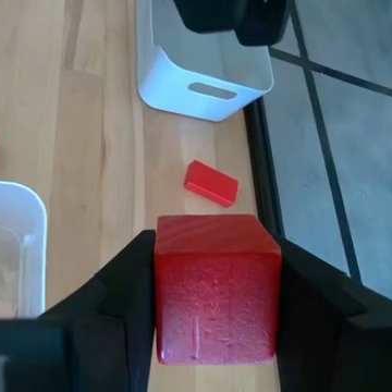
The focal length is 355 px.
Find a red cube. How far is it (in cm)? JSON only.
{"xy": [213, 286], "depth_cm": 8.6}
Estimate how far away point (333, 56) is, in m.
2.17
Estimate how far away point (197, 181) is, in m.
0.39
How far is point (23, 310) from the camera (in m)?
0.28
